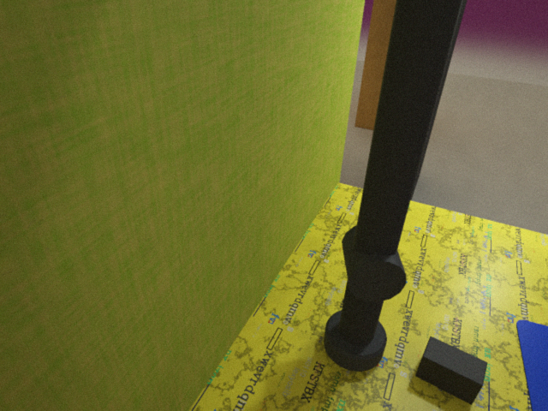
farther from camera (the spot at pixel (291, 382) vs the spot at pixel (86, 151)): The spot at pixel (291, 382)
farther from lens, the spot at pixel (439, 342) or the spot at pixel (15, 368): The spot at pixel (439, 342)
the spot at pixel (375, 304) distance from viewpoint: 48.9 centimeters
